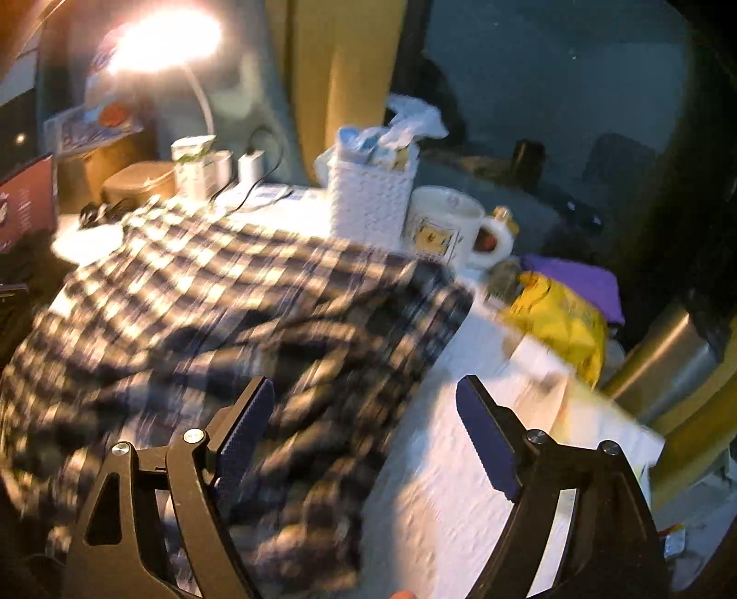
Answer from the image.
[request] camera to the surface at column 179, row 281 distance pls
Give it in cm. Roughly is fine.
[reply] That's 26cm.
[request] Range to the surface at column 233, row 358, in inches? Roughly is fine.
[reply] It's roughly 7in from the lens.
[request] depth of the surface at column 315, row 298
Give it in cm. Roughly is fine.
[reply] 25cm.
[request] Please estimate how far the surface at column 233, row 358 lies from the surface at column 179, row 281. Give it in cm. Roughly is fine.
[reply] Around 14cm.
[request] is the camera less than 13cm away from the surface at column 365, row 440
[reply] No
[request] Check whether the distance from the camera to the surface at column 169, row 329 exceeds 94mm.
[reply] Yes
